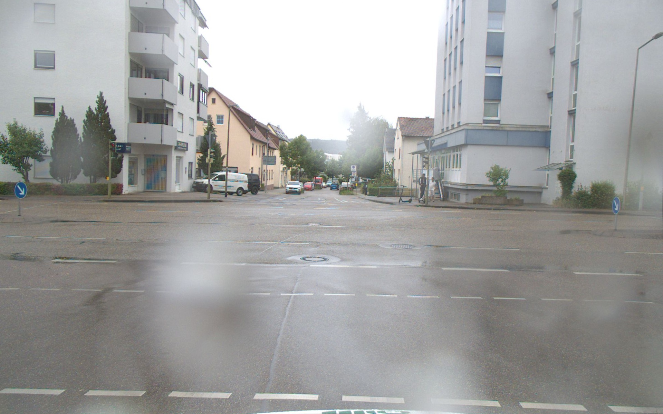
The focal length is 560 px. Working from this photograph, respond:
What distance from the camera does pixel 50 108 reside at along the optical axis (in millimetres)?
37370

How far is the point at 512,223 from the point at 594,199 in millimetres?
10035

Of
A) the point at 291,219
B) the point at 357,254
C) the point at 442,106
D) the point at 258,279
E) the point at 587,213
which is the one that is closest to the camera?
the point at 258,279

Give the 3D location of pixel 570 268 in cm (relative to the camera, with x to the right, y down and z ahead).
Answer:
(540, 144, 1290)

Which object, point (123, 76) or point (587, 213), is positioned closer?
point (587, 213)

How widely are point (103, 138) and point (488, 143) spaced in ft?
80.3

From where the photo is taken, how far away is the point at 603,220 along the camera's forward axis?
24431 millimetres

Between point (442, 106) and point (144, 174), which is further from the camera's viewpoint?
point (442, 106)

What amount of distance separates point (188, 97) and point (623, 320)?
41.3m

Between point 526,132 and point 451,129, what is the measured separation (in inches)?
293

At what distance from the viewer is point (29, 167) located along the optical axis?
32265mm

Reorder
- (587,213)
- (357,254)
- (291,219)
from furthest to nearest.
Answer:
(587,213), (291,219), (357,254)

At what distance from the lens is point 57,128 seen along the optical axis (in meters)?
34.8

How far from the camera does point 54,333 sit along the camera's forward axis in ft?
21.5

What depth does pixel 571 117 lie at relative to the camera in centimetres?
3365

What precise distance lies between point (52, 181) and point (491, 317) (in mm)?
33936

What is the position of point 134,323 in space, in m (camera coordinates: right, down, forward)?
(-2.58, 1.45, 7.10)

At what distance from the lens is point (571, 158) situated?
33669 millimetres

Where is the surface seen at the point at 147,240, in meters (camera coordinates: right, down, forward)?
(-5.45, 1.01, 16.07)

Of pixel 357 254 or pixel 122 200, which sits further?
pixel 122 200

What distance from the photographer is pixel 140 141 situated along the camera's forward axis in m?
35.9

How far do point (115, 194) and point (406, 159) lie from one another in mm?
46694

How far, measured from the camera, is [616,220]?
24406 millimetres
